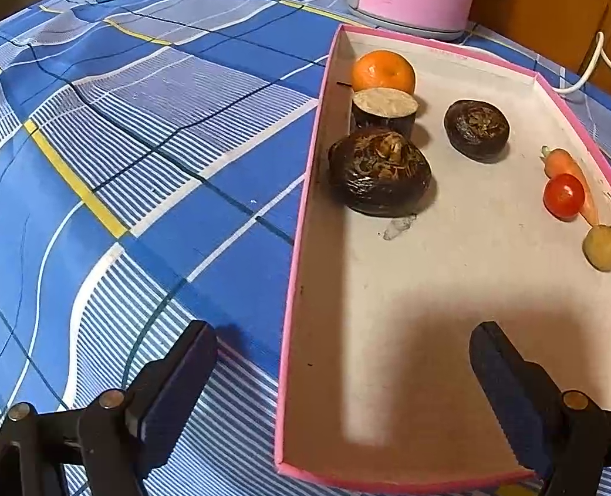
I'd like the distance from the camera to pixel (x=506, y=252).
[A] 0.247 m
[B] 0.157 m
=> [B]
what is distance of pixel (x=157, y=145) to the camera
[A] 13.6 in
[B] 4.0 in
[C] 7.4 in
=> [C]
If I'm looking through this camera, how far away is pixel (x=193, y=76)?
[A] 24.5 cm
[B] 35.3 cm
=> [A]
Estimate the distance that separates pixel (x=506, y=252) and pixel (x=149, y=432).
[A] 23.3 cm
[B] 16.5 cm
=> [B]
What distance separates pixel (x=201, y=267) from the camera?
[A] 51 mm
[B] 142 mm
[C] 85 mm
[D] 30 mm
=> [B]
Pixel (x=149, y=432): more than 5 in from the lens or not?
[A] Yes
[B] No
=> [B]
